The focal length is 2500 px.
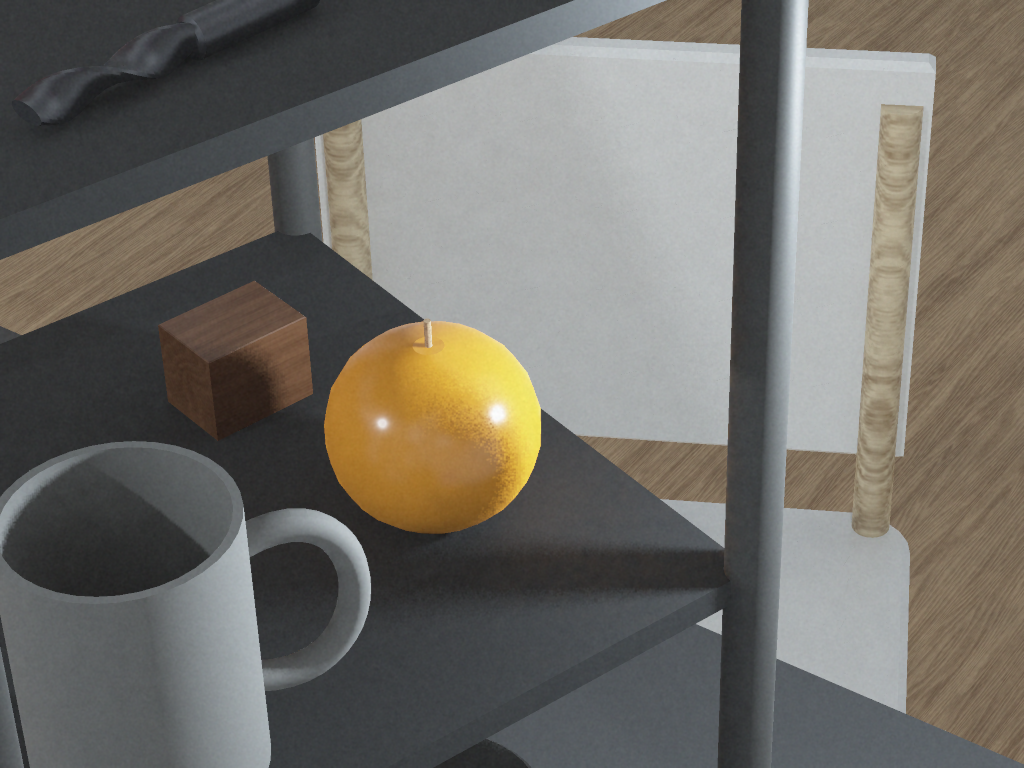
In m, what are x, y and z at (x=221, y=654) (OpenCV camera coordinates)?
(-0.084, 0.078, 0.721)

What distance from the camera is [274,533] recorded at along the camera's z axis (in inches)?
28.96

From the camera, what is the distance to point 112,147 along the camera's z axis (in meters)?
0.61

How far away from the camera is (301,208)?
101.0cm

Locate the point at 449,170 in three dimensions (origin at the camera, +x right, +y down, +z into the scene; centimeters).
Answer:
(-4.3, -14.8, 173.3)

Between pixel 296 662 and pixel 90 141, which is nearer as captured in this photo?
pixel 90 141

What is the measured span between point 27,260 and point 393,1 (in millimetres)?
2427

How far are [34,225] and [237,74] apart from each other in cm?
7.6

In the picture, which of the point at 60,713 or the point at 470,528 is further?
the point at 470,528

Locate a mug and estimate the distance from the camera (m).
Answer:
[163,641], 0.703 m

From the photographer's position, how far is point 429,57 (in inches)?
25.39

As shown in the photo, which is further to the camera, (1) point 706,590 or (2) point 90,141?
(1) point 706,590

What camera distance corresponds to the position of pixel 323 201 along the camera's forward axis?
1763mm

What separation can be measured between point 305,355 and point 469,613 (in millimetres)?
139

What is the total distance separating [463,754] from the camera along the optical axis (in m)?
0.90

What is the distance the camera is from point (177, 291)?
0.99 m

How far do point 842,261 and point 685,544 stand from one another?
904mm

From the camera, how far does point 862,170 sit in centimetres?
168.5
